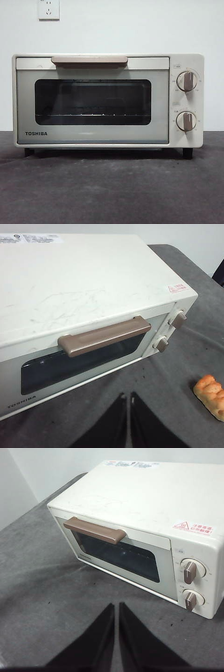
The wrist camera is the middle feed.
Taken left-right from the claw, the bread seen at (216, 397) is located 18.9 centimetres to the right.
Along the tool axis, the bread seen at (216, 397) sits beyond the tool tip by 32.4 centimetres.
